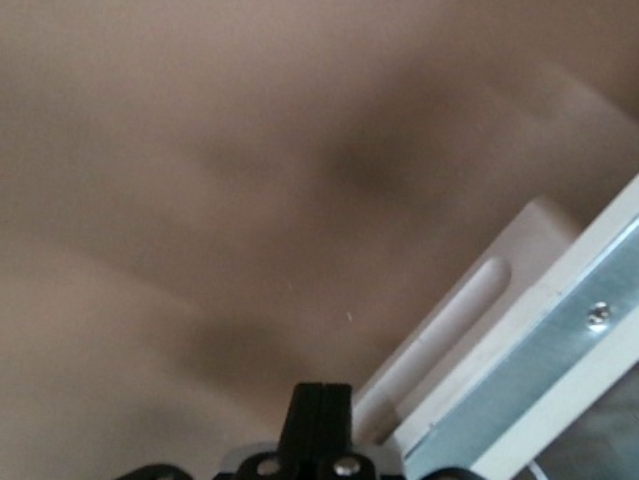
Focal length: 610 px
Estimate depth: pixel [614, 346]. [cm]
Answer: I'd estimate 12.7 centimetres.
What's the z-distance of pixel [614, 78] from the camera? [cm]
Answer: 18.3 centimetres from the camera.
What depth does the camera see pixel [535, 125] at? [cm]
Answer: Around 18.9 centimetres.
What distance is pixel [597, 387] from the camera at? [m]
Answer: The depth is 0.134 metres.
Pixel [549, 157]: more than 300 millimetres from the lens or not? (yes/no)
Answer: No
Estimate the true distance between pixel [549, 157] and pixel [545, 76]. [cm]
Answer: About 2.8 centimetres.
